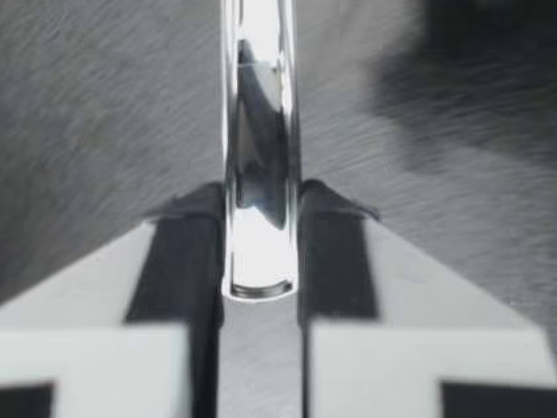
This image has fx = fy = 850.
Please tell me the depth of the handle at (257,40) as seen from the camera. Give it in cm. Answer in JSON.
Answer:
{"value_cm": 12}
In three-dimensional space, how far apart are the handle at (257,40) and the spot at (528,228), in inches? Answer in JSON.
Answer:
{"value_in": 3}
